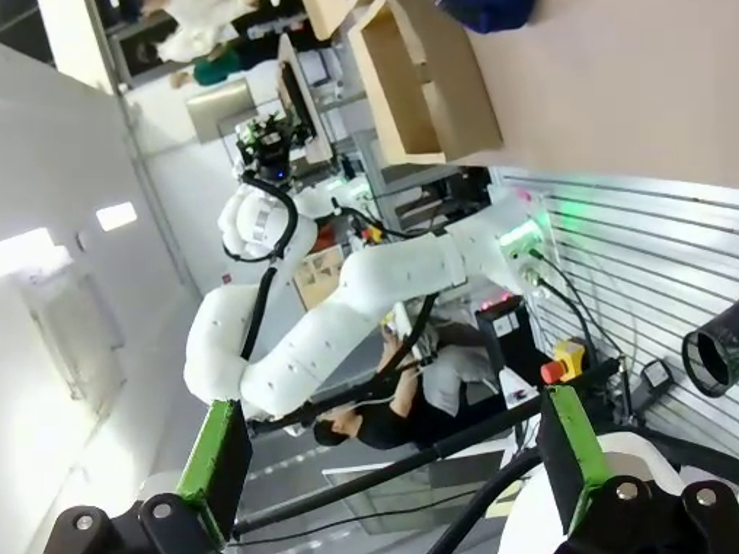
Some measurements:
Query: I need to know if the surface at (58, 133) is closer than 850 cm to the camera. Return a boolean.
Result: True
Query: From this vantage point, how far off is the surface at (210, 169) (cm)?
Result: 586
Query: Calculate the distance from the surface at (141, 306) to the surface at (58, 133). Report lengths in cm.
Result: 159
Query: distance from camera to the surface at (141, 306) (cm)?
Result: 417
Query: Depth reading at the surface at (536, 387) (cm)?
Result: 105
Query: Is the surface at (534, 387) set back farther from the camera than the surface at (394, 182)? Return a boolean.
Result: False
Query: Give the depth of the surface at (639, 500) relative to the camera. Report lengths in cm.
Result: 9
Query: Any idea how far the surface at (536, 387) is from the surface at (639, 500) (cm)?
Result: 102
